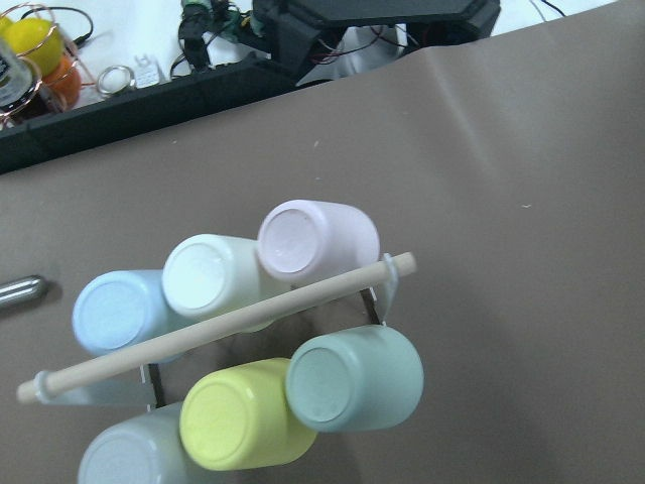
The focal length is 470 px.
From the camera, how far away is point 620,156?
49.8 centimetres

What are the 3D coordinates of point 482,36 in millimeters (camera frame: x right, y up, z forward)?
(190, 248, 559)

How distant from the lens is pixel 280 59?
57.3 centimetres

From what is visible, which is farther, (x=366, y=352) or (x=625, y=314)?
(x=625, y=314)

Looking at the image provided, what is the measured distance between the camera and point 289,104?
0.544 m

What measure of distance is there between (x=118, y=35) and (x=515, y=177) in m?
0.624

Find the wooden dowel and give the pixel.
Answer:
(221,324)

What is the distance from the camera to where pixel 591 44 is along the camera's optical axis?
21.57 inches

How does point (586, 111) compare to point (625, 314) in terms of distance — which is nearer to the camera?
point (625, 314)

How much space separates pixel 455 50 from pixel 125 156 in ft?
1.320

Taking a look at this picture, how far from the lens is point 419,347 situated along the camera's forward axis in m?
0.444

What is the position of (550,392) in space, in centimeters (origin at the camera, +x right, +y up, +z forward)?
(20.6, -13.4, 42.3)

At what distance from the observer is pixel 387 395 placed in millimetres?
300

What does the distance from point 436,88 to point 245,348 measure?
35.5 centimetres

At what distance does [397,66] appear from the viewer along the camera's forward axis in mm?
546

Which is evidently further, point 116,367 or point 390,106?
point 390,106

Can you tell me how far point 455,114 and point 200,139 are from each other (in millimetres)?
290

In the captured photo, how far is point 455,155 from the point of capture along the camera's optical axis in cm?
50.9
